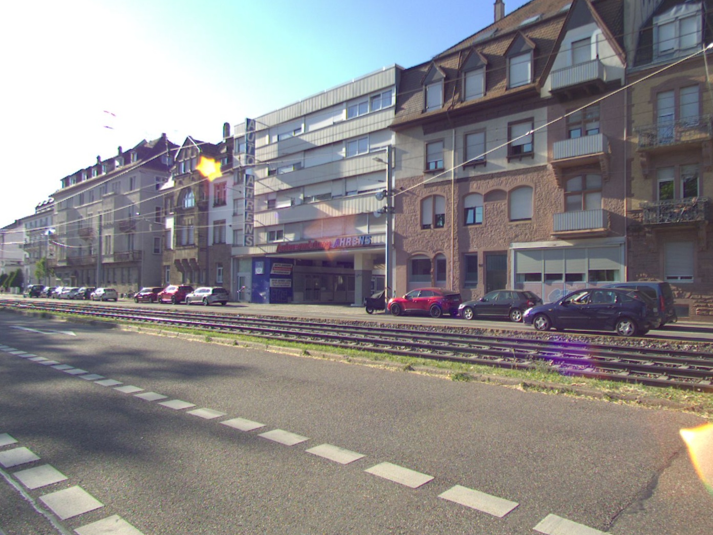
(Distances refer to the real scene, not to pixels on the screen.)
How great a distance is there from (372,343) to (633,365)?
6.59 meters

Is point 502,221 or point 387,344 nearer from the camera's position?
point 387,344

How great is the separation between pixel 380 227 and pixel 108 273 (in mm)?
47568

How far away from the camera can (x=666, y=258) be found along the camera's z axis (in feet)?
74.0

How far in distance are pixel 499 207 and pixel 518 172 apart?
6.97 ft

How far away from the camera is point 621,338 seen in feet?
42.9

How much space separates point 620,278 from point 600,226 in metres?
2.60

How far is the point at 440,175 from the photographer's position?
31435 millimetres

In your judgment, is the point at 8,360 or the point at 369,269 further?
the point at 369,269

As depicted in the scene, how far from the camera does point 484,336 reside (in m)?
15.8

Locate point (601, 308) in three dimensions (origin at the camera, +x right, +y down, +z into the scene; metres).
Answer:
(7.42, 1.22, 15.06)

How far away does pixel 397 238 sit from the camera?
110 feet

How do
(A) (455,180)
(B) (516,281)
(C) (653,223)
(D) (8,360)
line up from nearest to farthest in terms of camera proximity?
(D) (8,360) < (C) (653,223) < (B) (516,281) < (A) (455,180)

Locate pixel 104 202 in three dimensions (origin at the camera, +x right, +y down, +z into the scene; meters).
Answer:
(-32.09, -8.03, 67.20)

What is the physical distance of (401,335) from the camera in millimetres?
15164

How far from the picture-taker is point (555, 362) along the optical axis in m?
10.1

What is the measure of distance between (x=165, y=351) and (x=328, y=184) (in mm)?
28937

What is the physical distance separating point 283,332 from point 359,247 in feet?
62.0

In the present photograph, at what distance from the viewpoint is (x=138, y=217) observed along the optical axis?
6224 cm

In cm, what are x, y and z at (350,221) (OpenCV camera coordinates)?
(-42, -322, 3709)

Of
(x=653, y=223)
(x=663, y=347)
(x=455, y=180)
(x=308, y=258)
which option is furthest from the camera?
(x=308, y=258)

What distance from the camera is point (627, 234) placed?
77.3 feet

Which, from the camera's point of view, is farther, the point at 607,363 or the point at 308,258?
the point at 308,258
